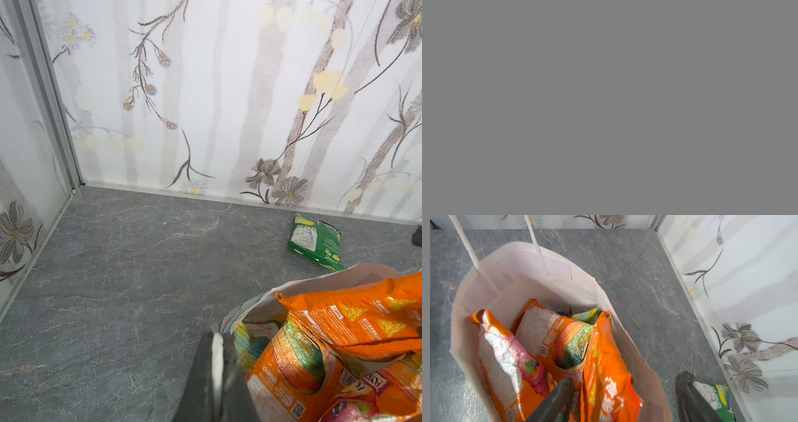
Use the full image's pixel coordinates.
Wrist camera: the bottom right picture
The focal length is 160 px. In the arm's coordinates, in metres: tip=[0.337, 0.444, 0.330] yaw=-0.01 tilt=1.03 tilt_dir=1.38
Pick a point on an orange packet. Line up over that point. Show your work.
Orange packet: pixel (606, 378)
Where the gripper would land: (621, 384)
Offset right in the picture: about -0.008 m
Offset up in the picture: about 0.003 m
Picture right, in the arm's axes = (cos(yaw), sin(yaw)) = (cos(-0.01), sin(-0.01)) = (1.000, -0.010)
Picture up, in the arm's axes = (-sin(yaw), cos(yaw)) = (0.010, 1.000)
Move = offset right * picture right + offset up * picture up = -0.008 * (1.000, -0.010) + 0.003 * (0.010, 1.000) = (-0.008, 0.003) m
New position = tip + move = (0.337, 0.444) + (-0.008, 0.003) = (0.329, 0.447) m
Length of the move = sqrt((-0.008)^2 + 0.003^2) = 0.009 m
Lined up already (within 0.02 m)? 0.009 < 0.02, so yes
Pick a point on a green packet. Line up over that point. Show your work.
Green packet: pixel (717, 399)
Where the gripper would land: (621, 384)
Offset right in the picture: about 0.335 m
Offset up in the picture: about -0.019 m
Picture right, in the arm's axes = (cos(yaw), sin(yaw)) = (cos(-0.01), sin(-0.01)) = (1.000, -0.010)
Picture up, in the arm's axes = (-sin(yaw), cos(yaw)) = (0.010, 1.000)
Move = offset right * picture right + offset up * picture up = 0.335 * (1.000, -0.010) + (-0.019) * (0.010, 1.000) = (0.335, -0.022) m
New position = tip + move = (0.337, 0.444) + (0.335, -0.022) = (0.672, 0.422) m
Length of the move = sqrt(0.335^2 + (-0.022)^2) = 0.336 m
Lined up already (within 0.02 m)? 0.336 >= 0.02, so no
